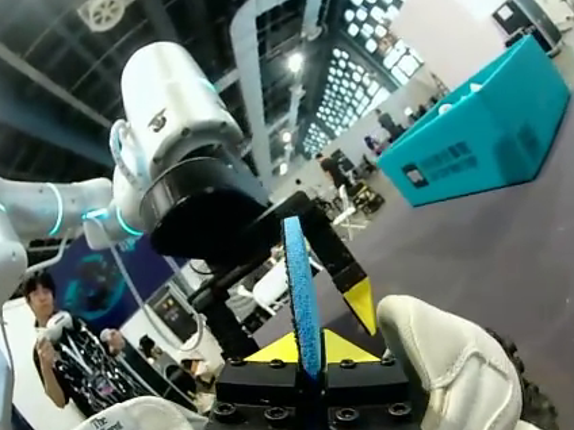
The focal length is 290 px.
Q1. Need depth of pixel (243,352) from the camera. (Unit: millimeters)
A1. about 202 millimeters

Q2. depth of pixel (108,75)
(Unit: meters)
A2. about 4.248 meters

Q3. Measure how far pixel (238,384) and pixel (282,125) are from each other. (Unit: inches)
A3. about 323.7 inches

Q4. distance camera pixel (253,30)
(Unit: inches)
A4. about 206.7 inches

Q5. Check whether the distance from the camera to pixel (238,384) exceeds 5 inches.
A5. no

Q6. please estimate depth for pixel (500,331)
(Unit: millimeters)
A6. about 163 millimeters

